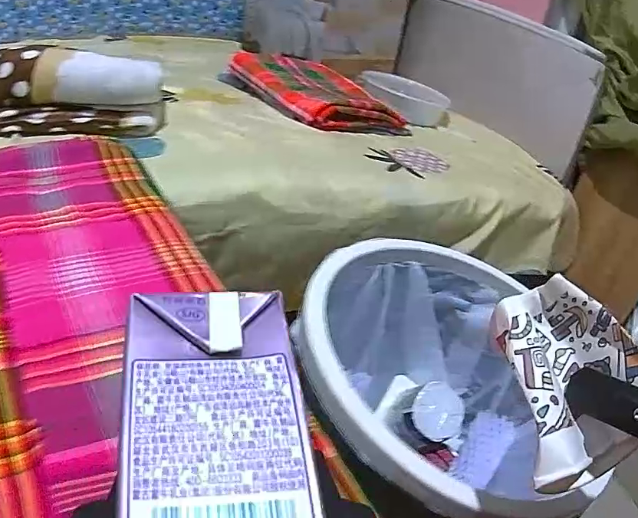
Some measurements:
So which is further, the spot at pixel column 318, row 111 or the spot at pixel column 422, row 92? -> the spot at pixel column 422, row 92
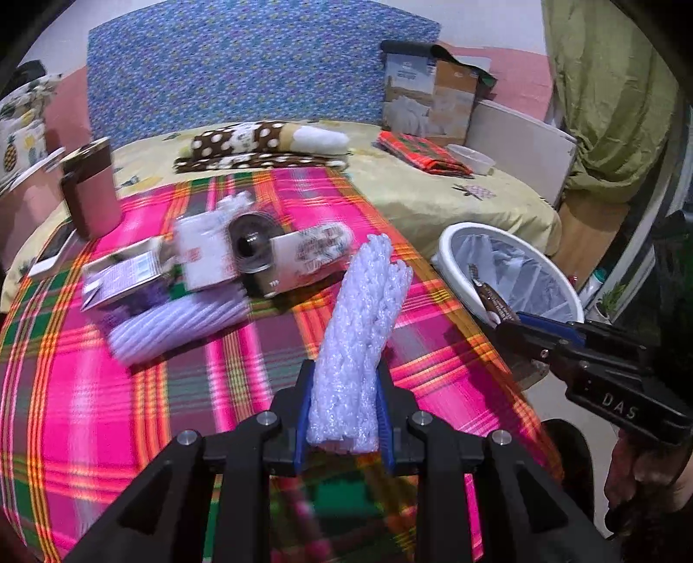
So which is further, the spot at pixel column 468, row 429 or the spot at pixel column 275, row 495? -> the spot at pixel column 468, row 429
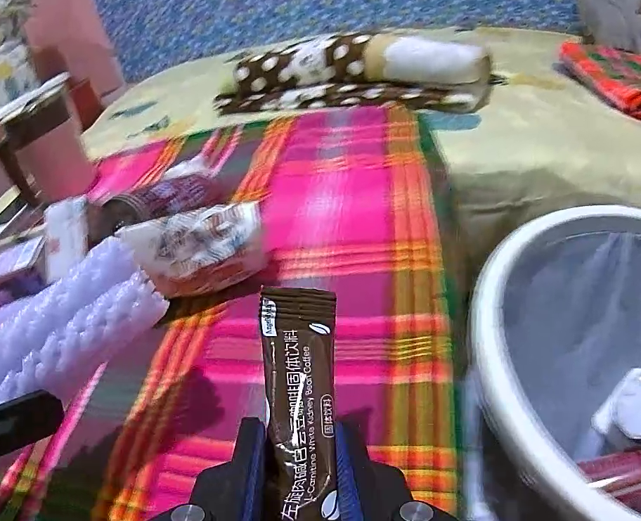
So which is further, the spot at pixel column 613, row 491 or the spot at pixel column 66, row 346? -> the spot at pixel column 613, row 491
